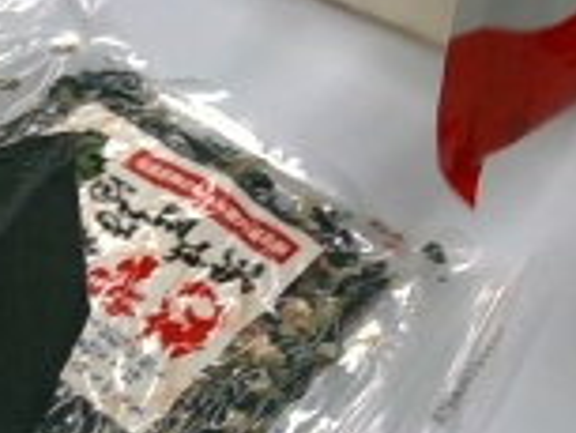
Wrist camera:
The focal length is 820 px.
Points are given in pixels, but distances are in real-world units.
Q1. Any idea how far pixel [118, 156] is from pixel [367, 80]? Round it.
A1. 5 inches

Q2. Does the gap between the lens and pixel [367, 80] exceed 12 inches? Reply YES or NO.
A2. YES

Q3. Tell me the distance between pixel [20, 288] and pixel [295, 73]. Round it.
A3. 12 inches

Q4. please estimate depth for pixel [118, 156]
Round it.
A4. 13 inches

Q5. Quick one: depth of pixel [370, 291]? Round it.
A5. 11 inches

Q6. Please report the distance between the lens and pixel [167, 137]. Round it.
A6. 13 inches

Q7. Say which is nearer to the lens: pixel [295, 73] or pixel [20, 288].
A7. pixel [20, 288]

